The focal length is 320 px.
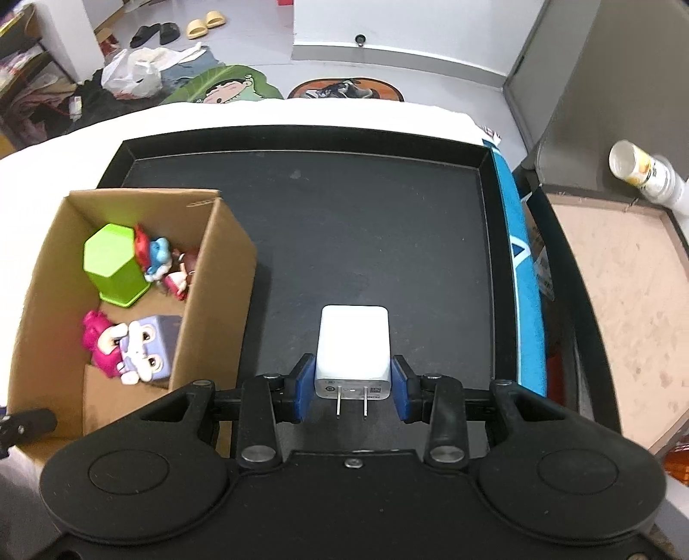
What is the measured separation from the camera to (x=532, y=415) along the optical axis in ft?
0.245

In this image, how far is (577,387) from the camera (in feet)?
0.889

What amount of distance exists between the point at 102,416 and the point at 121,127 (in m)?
0.368

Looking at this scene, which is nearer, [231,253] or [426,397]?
[426,397]

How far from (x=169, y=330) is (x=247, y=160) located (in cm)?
19.3

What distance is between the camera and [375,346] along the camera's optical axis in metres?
0.140

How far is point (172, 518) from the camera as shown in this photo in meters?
0.035

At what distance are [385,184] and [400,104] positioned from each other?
14.0 centimetres

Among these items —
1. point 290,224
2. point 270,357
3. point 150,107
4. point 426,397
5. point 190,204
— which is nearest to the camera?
point 426,397

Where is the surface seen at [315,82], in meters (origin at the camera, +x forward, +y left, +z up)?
(1.014, 0.138, 0.755)

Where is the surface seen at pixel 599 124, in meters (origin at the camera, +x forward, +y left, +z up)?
(0.332, -0.375, 0.246)

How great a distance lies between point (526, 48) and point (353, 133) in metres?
1.254

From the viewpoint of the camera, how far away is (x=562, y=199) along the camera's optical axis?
0.337 m

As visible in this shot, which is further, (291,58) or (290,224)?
(291,58)

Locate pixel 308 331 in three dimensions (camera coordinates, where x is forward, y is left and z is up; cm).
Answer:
(25.2, 3.5, -3.5)

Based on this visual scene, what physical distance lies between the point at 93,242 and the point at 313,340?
203mm

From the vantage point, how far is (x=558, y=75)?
755 mm

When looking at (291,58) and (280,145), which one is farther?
(291,58)

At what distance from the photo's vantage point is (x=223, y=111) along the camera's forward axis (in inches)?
12.93

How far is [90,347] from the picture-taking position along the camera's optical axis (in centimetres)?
20.5

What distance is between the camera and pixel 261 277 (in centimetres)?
26.5

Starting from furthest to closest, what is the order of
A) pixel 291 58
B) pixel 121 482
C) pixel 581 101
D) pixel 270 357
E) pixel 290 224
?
pixel 291 58, pixel 581 101, pixel 290 224, pixel 270 357, pixel 121 482

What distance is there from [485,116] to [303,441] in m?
1.283
